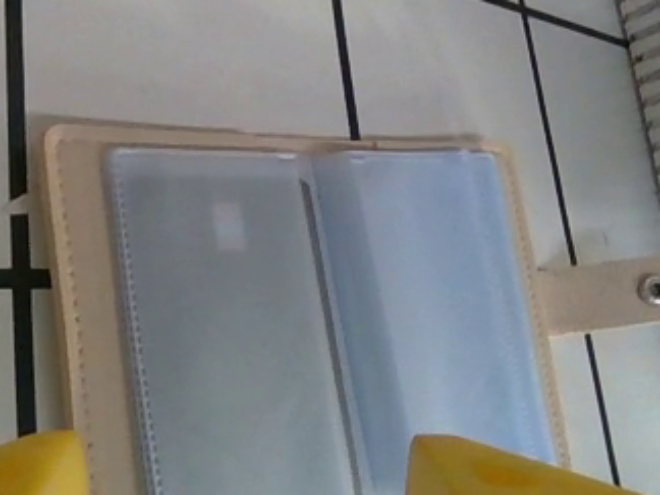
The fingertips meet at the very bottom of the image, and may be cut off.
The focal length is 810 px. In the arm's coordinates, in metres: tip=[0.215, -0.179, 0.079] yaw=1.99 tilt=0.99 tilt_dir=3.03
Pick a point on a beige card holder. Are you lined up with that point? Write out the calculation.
Beige card holder: at (628, 292)
Spot straight below the gripper: (4, 470)
Error right in the picture ≈ 0.193 m
Error up in the picture ≈ 0.053 m
Picture right, in the arm's axes = (cos(yaw), sin(yaw)) = (cos(1.99), sin(1.99)) = (-0.407, 0.913)
Picture up, in the arm's axes = (-sin(yaw), cos(yaw)) = (-0.913, -0.407)
Move = error right × picture right + error up × picture up = 0.193 × (-0.407, 0.913) + 0.053 × (-0.913, -0.407) = (-0.127, 0.155) m
New position = tip + move = (0.215, -0.179) + (-0.127, 0.155) = (0.088, -0.024) m
Distance to move = √((-0.127)² + 0.155²) = 0.200 m
Lined up (within 0.02 m)? 0.200 ≥ 0.02, so no
